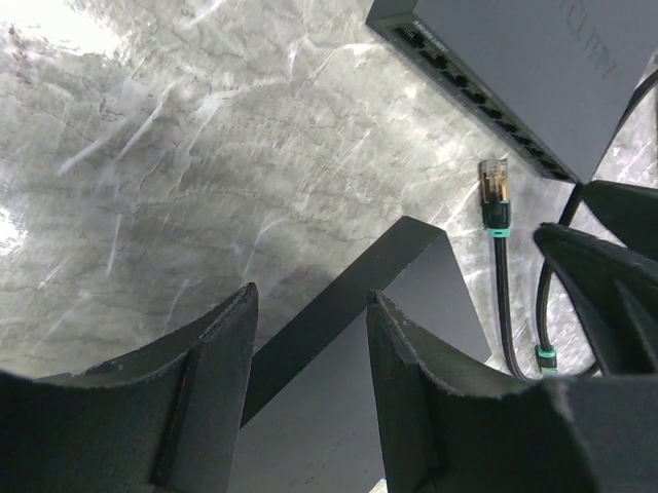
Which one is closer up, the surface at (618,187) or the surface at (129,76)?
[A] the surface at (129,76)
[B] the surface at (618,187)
[A]
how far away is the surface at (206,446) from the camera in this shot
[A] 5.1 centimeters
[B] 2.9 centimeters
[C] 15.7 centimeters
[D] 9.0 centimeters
[D]
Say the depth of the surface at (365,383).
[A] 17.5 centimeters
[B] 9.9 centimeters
[A]
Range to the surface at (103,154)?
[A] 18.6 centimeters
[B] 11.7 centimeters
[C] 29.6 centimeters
[B]
